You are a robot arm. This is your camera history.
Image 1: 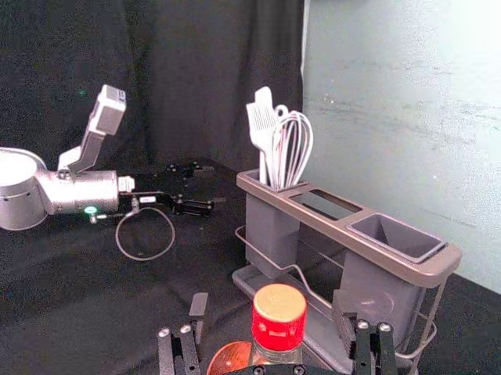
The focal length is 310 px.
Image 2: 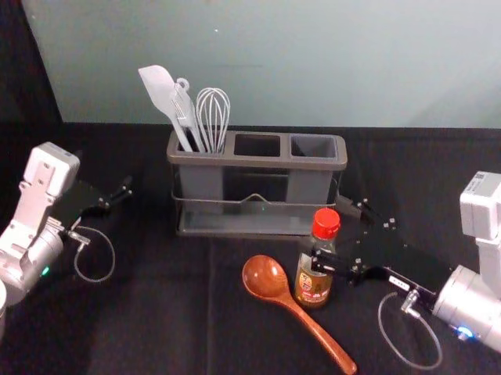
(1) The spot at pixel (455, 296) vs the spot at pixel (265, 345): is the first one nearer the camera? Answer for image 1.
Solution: nope
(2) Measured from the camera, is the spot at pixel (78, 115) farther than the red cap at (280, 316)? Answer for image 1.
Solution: yep
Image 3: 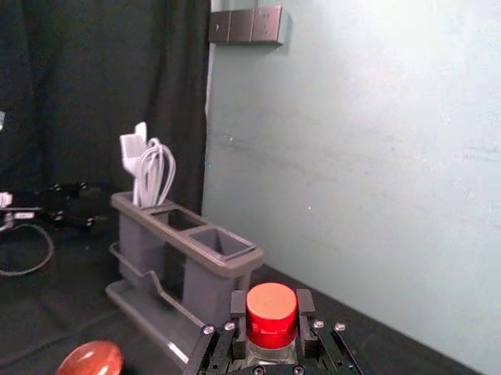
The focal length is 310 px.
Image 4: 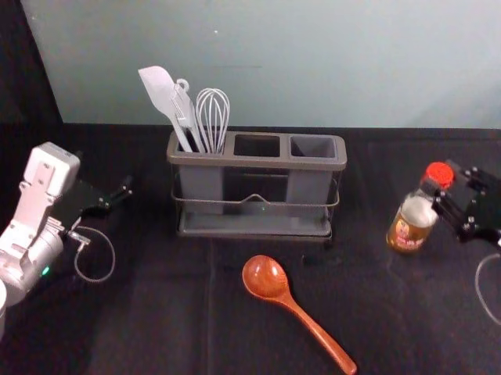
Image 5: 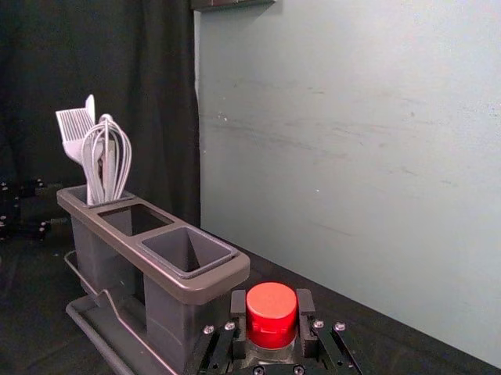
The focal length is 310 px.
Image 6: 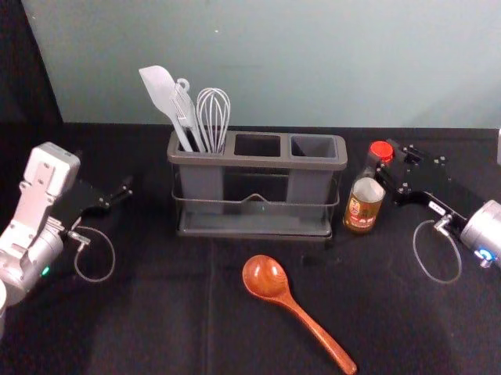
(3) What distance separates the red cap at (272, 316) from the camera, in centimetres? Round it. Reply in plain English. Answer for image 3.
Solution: I'd estimate 14 cm.
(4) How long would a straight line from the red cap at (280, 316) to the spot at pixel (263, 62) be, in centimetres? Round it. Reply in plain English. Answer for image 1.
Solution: Roughly 87 cm.
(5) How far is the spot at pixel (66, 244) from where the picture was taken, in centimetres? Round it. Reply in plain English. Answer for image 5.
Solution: Approximately 52 cm.
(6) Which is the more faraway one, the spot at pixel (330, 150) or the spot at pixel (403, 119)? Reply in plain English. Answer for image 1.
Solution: It's the spot at pixel (330, 150).
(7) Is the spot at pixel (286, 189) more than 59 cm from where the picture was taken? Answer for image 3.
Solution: yep
